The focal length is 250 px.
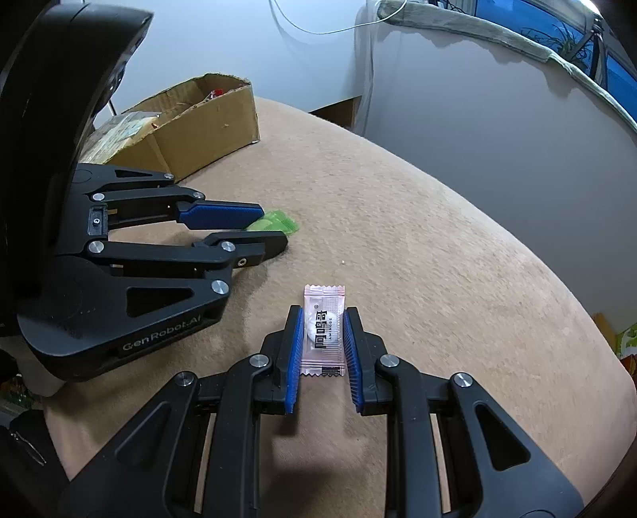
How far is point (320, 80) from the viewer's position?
500 mm

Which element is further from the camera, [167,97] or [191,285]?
[167,97]

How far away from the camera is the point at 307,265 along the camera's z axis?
0.481ft

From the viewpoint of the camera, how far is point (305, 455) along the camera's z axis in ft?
0.286

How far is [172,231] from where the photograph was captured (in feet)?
0.543

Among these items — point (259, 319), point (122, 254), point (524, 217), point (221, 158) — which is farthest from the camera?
point (524, 217)

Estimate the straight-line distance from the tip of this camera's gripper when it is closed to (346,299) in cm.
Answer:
1.8

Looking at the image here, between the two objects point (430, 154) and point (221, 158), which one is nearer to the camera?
point (221, 158)

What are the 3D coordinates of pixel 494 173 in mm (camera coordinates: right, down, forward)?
(421, -191, 462)

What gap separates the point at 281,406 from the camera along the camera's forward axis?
2.51 inches

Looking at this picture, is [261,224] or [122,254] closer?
[122,254]

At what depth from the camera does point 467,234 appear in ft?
0.516

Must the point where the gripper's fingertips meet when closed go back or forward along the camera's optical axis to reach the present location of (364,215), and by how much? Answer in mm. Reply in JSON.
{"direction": "forward", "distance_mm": 38}

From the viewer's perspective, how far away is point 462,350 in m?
0.113

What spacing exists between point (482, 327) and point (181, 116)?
26.3cm

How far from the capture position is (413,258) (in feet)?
0.484

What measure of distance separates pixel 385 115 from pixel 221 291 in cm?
70.8

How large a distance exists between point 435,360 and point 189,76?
501mm

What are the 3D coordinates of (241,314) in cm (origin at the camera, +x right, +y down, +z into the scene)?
(-4.4, 3.5, 13.0)

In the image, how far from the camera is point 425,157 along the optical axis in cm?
60.3

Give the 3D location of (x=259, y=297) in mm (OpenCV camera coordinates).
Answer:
(-35, 26, 135)

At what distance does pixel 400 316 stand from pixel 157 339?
11.7 centimetres

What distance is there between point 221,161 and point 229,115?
47 millimetres

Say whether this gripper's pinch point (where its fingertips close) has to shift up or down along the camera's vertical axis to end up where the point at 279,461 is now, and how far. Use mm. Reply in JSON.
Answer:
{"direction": "down", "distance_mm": 64}

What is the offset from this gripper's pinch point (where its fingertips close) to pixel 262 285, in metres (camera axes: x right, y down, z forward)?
(-0.034, -0.017, 0.010)

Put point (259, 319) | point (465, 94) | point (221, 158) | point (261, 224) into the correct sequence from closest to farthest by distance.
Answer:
point (259, 319)
point (261, 224)
point (221, 158)
point (465, 94)

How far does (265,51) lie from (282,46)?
0.041 m
